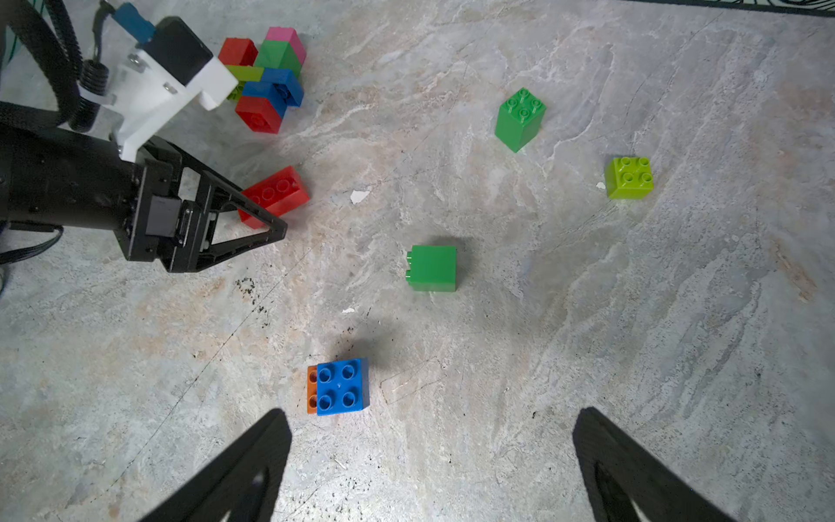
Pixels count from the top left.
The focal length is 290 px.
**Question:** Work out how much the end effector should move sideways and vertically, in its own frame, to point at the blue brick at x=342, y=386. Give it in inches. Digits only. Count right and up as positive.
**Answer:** -2, -3

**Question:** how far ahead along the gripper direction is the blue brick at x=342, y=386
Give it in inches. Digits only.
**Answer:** 3

